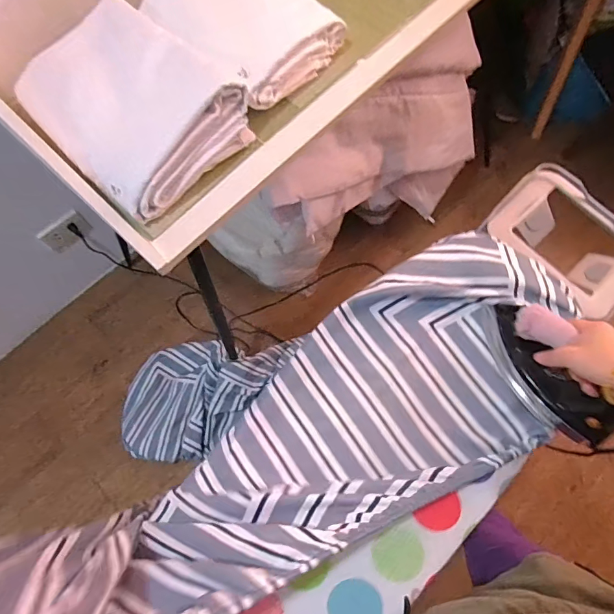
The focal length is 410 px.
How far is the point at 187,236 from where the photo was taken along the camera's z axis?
0.620 m

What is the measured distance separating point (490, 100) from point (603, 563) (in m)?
1.546

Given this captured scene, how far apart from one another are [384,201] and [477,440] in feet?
2.785

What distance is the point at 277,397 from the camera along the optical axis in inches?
22.22

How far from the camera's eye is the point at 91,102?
61.0cm

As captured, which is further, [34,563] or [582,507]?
[582,507]

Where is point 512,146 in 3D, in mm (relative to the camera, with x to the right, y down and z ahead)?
(798, -610, 1595)

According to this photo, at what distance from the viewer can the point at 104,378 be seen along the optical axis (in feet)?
4.251

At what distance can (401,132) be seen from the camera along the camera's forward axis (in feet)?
3.286

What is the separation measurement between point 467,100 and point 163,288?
1.016 meters

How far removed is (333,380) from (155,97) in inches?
17.82

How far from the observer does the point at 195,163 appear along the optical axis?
1.995ft

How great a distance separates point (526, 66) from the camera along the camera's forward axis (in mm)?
1388

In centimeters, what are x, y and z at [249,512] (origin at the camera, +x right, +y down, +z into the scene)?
(-6.6, 24.5, 47.8)

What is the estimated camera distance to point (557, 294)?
1.922 feet

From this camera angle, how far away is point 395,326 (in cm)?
59.1

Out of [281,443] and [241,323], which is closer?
[281,443]

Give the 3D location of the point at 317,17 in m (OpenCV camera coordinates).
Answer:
(0.020, -0.426, 0.660)

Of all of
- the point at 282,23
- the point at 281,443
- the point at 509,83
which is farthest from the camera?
the point at 509,83

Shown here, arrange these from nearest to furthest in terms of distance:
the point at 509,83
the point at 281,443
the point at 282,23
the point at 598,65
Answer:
the point at 281,443 → the point at 282,23 → the point at 598,65 → the point at 509,83

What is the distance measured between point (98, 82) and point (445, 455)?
68.4cm

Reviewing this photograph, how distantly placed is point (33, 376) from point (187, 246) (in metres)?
1.032

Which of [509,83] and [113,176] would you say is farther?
[509,83]
